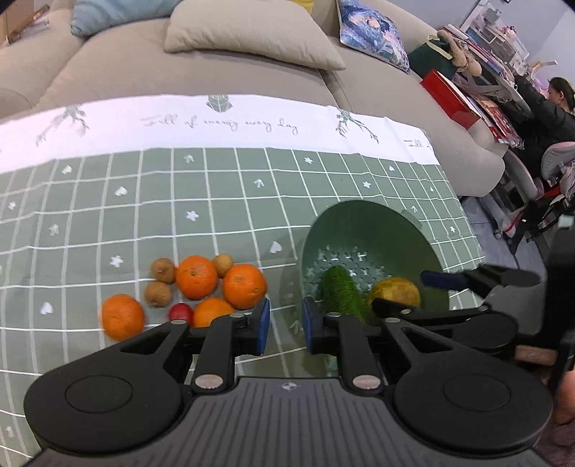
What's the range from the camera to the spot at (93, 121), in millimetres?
Looks like 320 millimetres.
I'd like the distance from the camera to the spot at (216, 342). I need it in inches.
Close to 3.3 inches.
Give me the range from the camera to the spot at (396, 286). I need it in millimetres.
Close to 263 millimetres.
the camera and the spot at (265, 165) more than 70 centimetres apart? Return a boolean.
False
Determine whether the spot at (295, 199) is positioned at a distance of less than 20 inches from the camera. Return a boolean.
True
